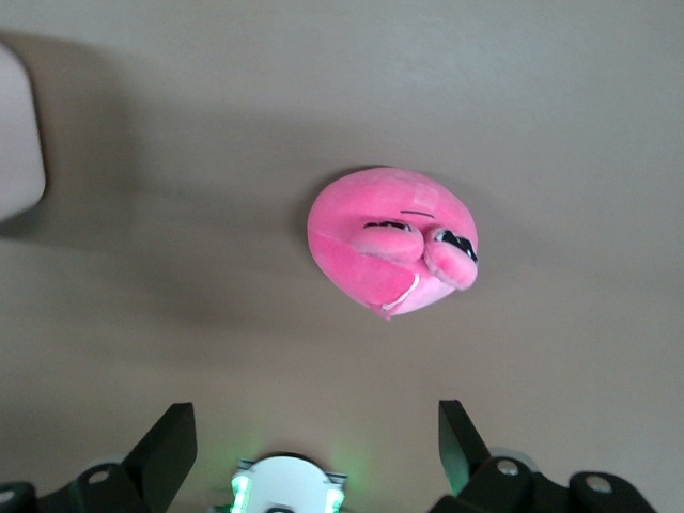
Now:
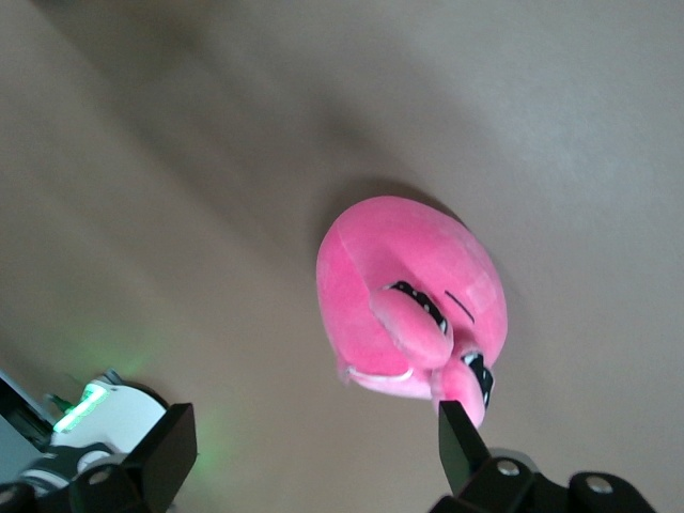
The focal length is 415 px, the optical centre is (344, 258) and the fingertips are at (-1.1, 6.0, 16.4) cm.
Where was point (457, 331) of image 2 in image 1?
[423, 228]
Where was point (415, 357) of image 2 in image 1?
[401, 257]
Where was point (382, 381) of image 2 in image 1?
[406, 296]
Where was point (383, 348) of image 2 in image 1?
[391, 276]
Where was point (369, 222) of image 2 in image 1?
[325, 209]
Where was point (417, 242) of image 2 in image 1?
[361, 196]
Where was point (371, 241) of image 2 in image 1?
[333, 217]
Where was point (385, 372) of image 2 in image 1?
[404, 289]
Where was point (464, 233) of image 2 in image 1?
[390, 170]
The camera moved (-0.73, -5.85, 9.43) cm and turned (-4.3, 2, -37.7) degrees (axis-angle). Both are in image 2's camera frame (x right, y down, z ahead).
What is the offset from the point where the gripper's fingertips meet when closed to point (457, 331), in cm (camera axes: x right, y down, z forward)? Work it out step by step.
Same point in image 1: (423, 228)
Lens distortion: small
Corrected for the turn = (423, 228) rotated by (4.3, -2, 37.7) degrees = (421, 249)
Parallax in y = 249 − 331 = -82 px
Pixels from centre = 249 − 258 = -9 px
Depth = (focal length × move down − pixels from centre × move ahead) ÷ parallax = (415 × (-5.85) − (-9) × 9.43) ÷ (-82) = (-2427.75 − (-84.87)) ÷ (-82) = -2342.88 ÷ (-82) = 28.6 cm
Right of the camera = (x − centre x) × depth ÷ focal length = (457 − 344) × 28.6 ÷ 415 = 7.8 cm
Down from the camera = (y − centre y) × depth ÷ focal length = (331 − 258) × 28.6 ÷ 415 = 5.0 cm
Offset = (right, down, depth) − fingertips = (7.8, 5.0, 28.6) − (-1.1, 6.0, 16.4) = (8.9, -1.0, 12.2) cm
Between the fingers? no
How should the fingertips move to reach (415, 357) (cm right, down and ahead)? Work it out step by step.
Same point in image 1: (401, 257)
Lens distortion: small
Corrected for the turn = (401, 257) rotated by (4.3, -2, 37.7) degrees = (386, 258)
Parallax in y = 258 − 357 = -99 px
Pixels from centre = 258 − 258 = 0 px
Depth = (focal length × move down − pixels from centre × move ahead) ÷ parallax = (415 × (-5.85) − 0 × 9.43) ÷ (-99) = (-2427.75 − 0) ÷ (-99) = -2427.75 ÷ (-99) = 24.5 cm
Right of the camera = (x − centre x) × depth ÷ focal length = (415 − 344) × 24.5 ÷ 415 = 4.2 cm
Down from the camera = (y − centre y) × depth ÷ focal length = (357 − 258) × 24.5 ÷ 415 = 5.8 cm
Offset = (right, down, depth) − fingertips = (4.2, 5.8, 24.5) − (-1.1, 6.0, 16.4) = (5.3, -0.2, 8.1) cm
Between the fingers? no
